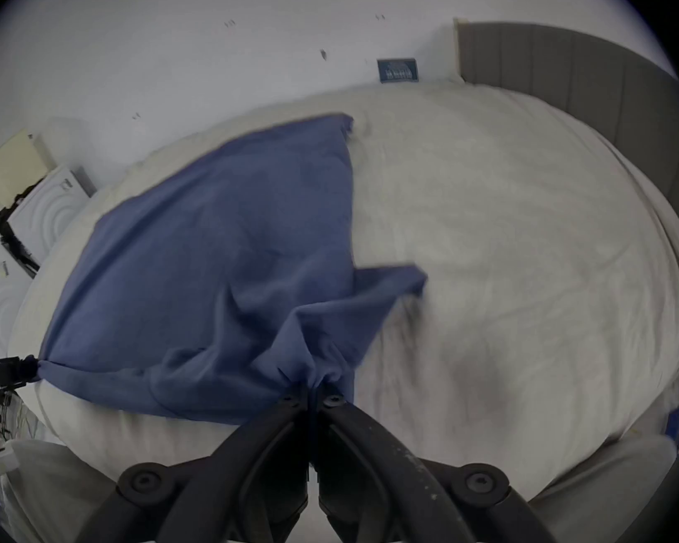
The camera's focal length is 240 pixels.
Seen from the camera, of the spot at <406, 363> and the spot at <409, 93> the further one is the spot at <409, 93>.
